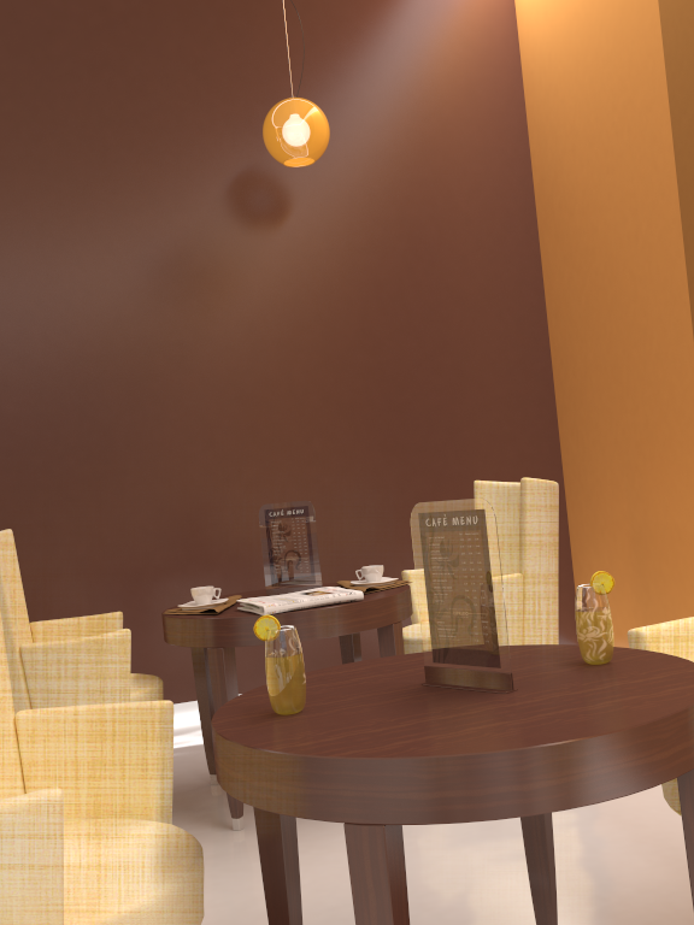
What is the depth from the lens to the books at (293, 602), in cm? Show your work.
Edges: (239, 610), (362, 591)
True size parallel to the image plane: about 41.0 cm
Apparent size = sqrt((362 - 239)^2 + (610 - 591)^2) = 124 px
Focal length: about 1070 px
Depth = focal length * true size / apparent size = 1070 * 41.0 / 124 = 353.8 cm
